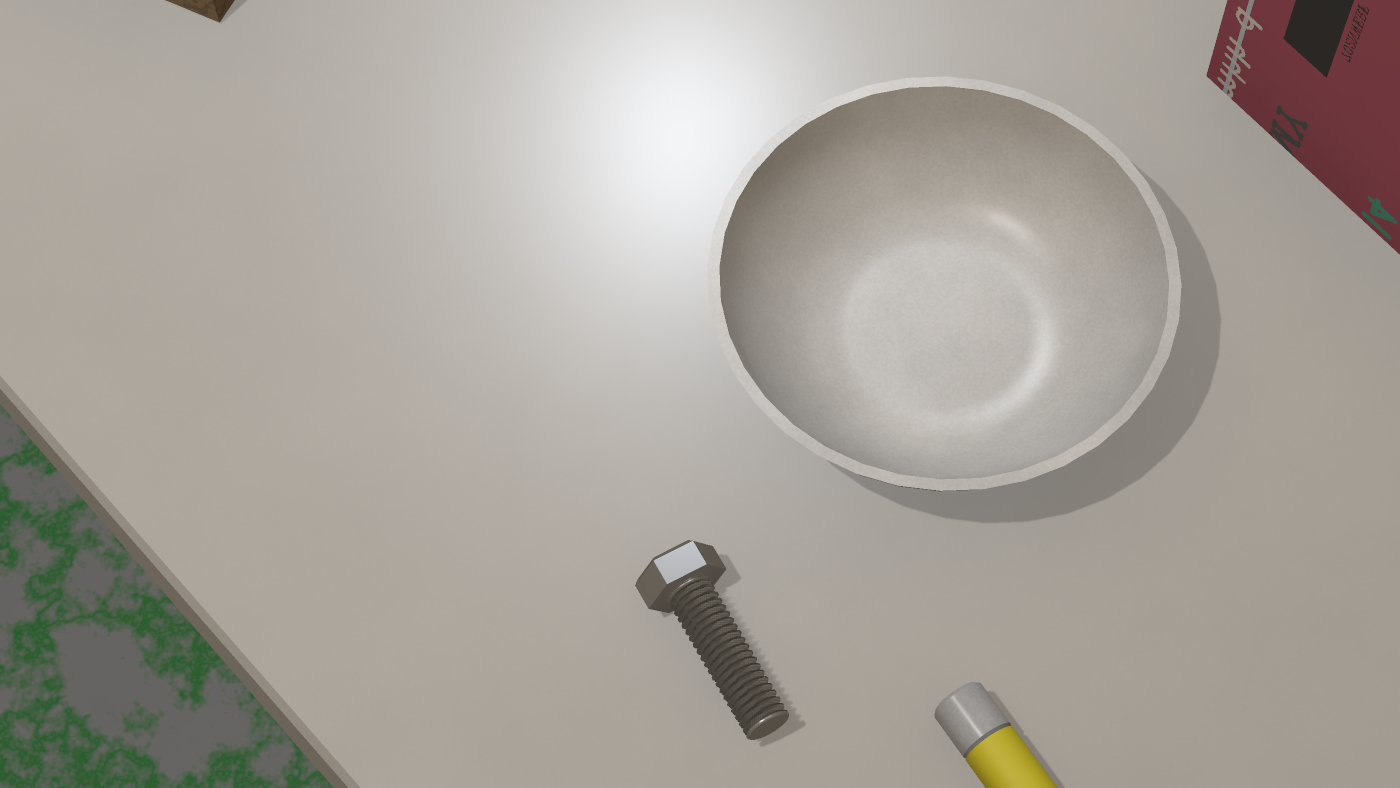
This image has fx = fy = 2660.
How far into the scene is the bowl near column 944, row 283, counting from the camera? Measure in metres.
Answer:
0.690
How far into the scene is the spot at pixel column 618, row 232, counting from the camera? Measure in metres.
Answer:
0.703
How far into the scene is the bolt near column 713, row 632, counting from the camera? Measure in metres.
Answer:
0.636
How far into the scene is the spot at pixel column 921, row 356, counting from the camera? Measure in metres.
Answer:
0.681
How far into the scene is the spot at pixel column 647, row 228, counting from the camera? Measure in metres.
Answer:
0.703
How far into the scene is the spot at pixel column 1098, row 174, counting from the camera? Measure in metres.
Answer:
0.680
